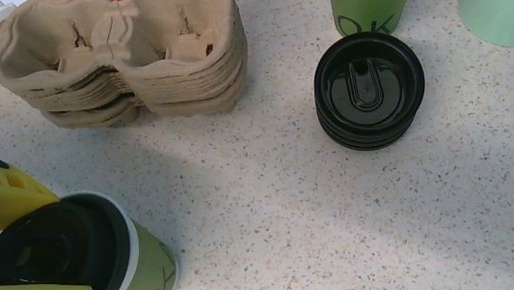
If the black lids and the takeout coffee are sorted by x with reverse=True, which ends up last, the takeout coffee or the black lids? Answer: the takeout coffee
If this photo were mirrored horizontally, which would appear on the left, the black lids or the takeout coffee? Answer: the black lids
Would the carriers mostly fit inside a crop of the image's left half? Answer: yes
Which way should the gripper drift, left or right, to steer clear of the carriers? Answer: right
